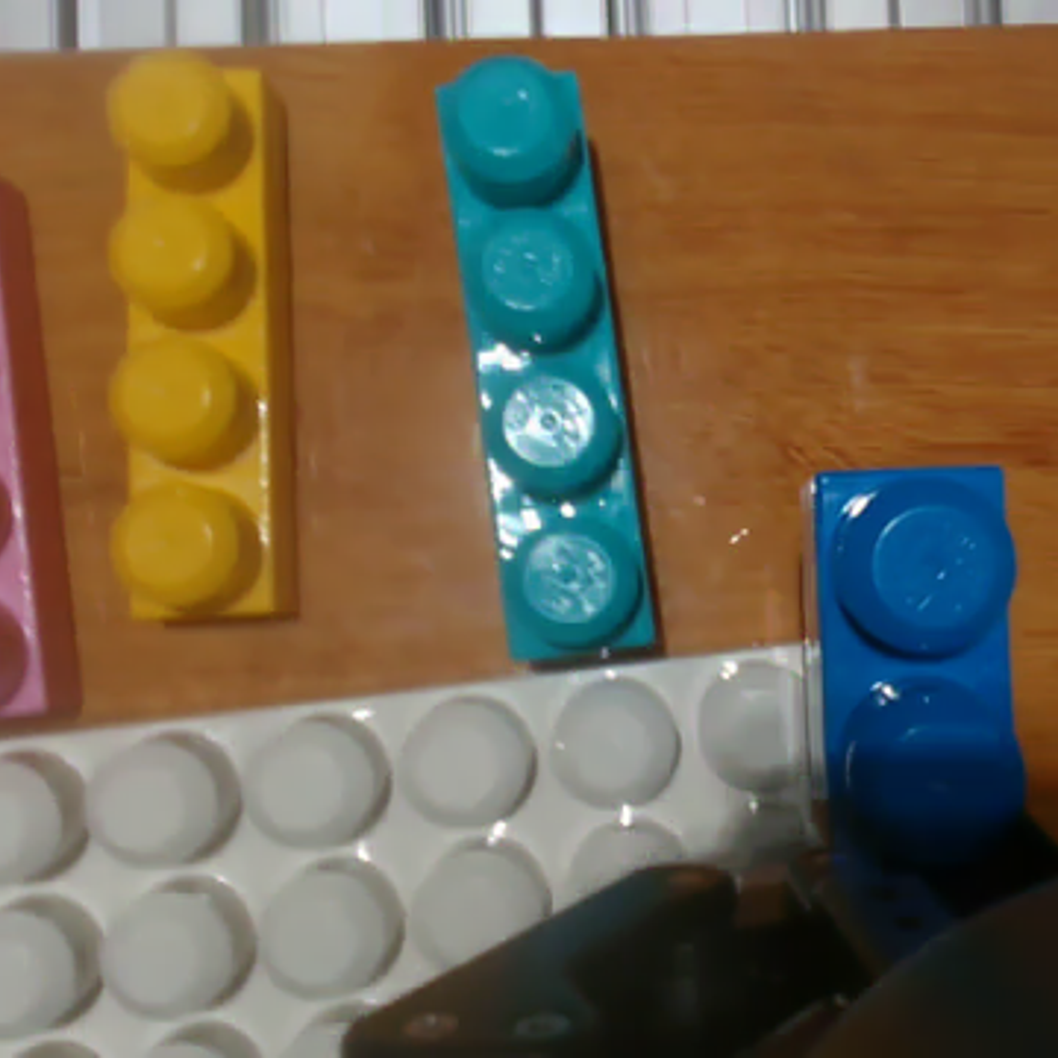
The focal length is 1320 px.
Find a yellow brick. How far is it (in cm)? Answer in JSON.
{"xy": [201, 268], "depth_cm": 28.4}
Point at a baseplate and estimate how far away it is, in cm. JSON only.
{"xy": [724, 762], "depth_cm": 28.4}
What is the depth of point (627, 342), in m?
0.324
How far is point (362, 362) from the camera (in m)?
0.321
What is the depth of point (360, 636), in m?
0.317
